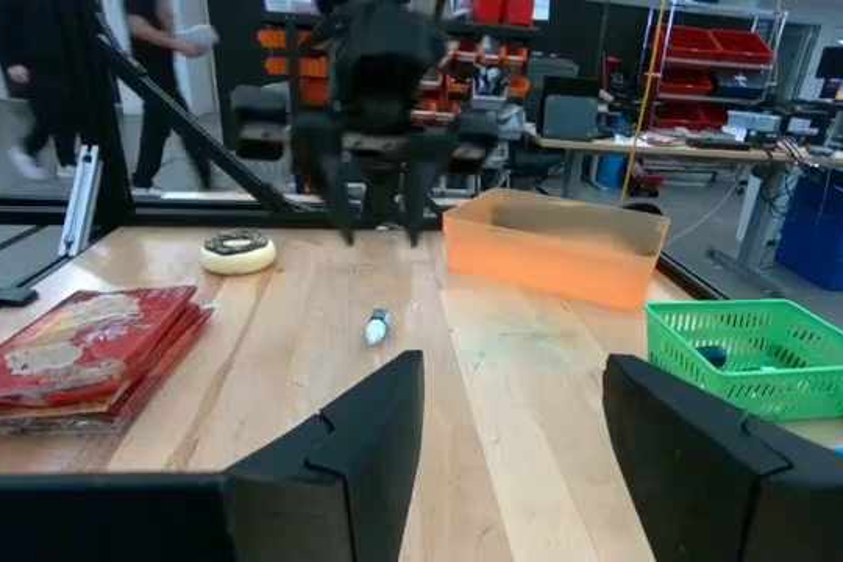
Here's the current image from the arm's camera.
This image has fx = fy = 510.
Q1. left or right of the gripper, the red popcorn packet at (71, 358)? Reply in plain English.
A1. Left for the red popcorn packet at (71, 358).

Q2. Compute the distance along the gripper's forward axis from the finger tips to the red popcorn packet at (71, 358). In centimetres, please. Reply in plain English.
A2. Approx. 20.3 centimeters.

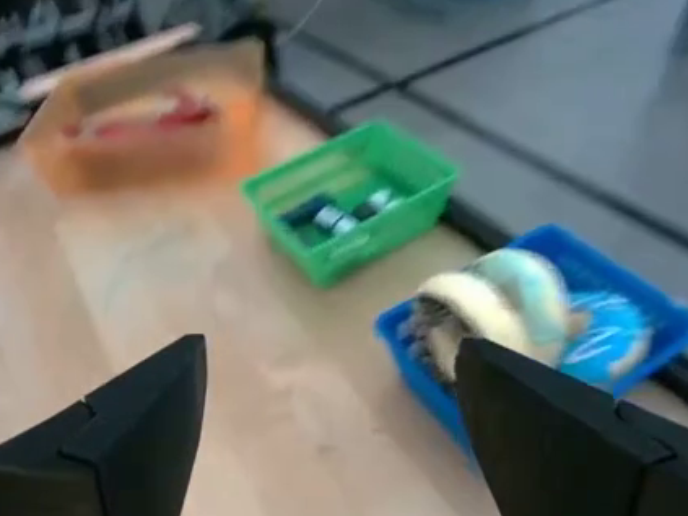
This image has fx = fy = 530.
Q3. left or right of the gripper, the iced donut at (464, 310)? Reply in plain English.
A3. Right for the iced donut at (464, 310).

Q4. Compute the distance along the gripper's forward axis from the finger tips to the blue basket at (591, 272). In centimetres, please. Reply in plain English.
A4. Approx. 22.0 centimeters.

